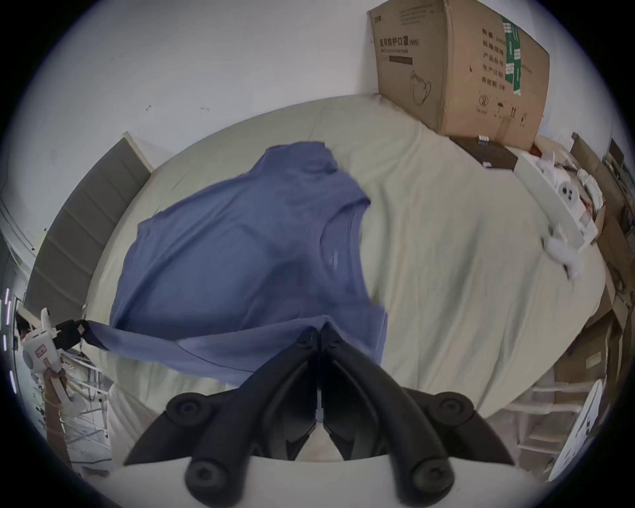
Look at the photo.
Operator: The spot at pixel x=330, y=221 to the spot at pixel x=471, y=248, how far in centimeters? Write numbers in words.
Robot: twenty-two centimetres
Operator: distance from camera to the spot at pixel x=408, y=330 in centimeters? Write numbers in words.
Robot: eighteen centimetres
Operator: What distance separates the spot at pixel x=294, y=90 from the spot at pixel x=408, y=330 in centimeters? Write numbers in words.
Robot: one hundred six centimetres
Operator: Tell me whether the spot at pixel x=416, y=240 is closer to the camera than the spot at pixel x=383, y=160. Reply YES or NO.
Robot: YES
Operator: Please determine whether the spot at pixel x=294, y=90 is closer to the camera than the spot at pixel x=471, y=248. Reply YES or NO.
Robot: NO
